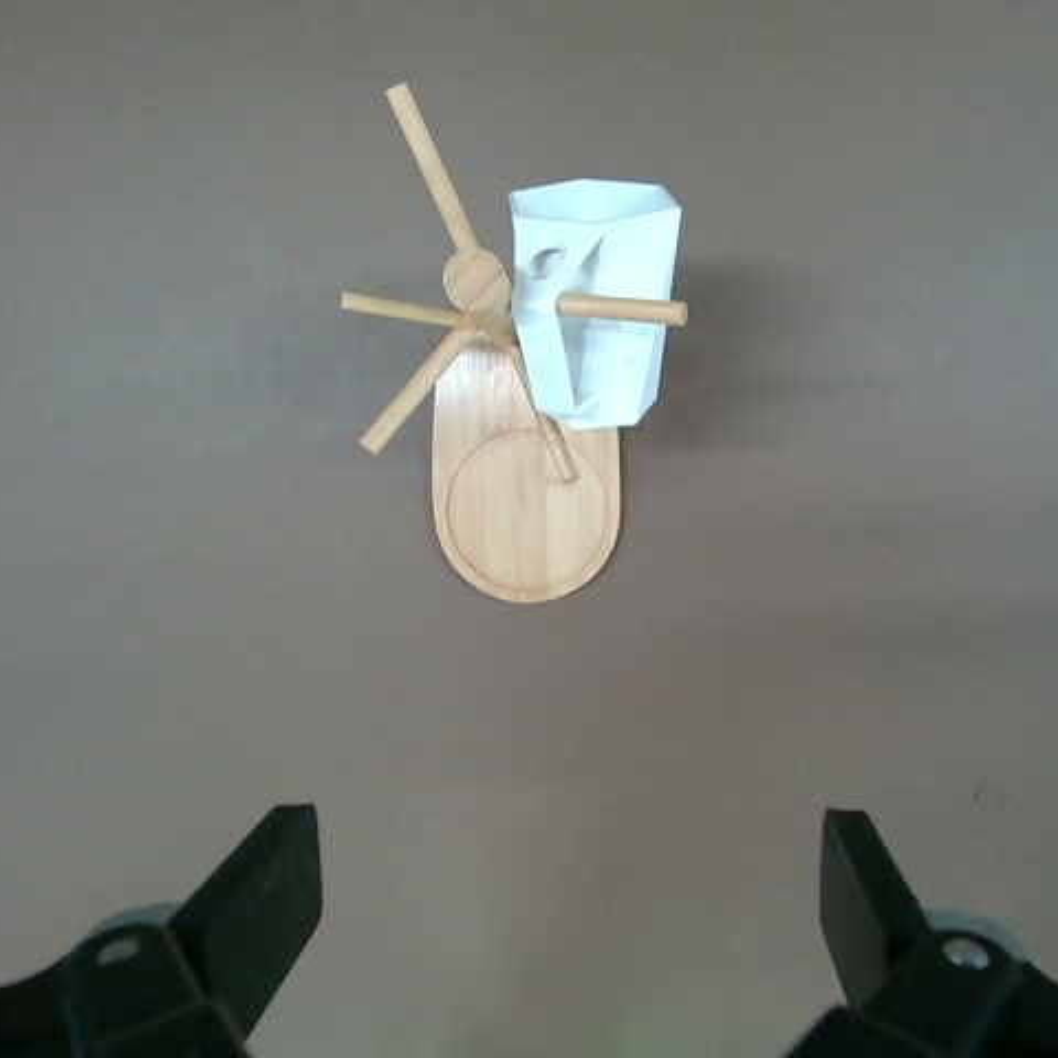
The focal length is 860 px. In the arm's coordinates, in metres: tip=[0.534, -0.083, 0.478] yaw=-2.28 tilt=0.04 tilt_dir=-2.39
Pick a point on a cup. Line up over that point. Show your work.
Cup: at (613, 373)
Going straight down, the gripper lands at: (587, 564)
Error right in the picture ≈ 0.018 m
Error up in the picture ≈ 0.118 m
Picture right, in the arm's axes = (cos(yaw), sin(yaw)) = (cos(-2.28), sin(-2.28)) = (-0.651, -0.759)
Picture up, in the arm's axes = (-sin(yaw), cos(yaw)) = (0.759, -0.651)
Move = error right × picture right + error up × picture up = 0.018 × (-0.651, -0.759) + 0.118 × (0.759, -0.651) = (0.078, -0.090) m
Goal = tip + move = (0.534, -0.083) + (0.078, -0.090) = (0.612, -0.173) m
Distance to move = √(0.078² + (-0.090)²) = 0.119 m
Lined up already (within 0.02 m)? 0.119 ≥ 0.02, so no
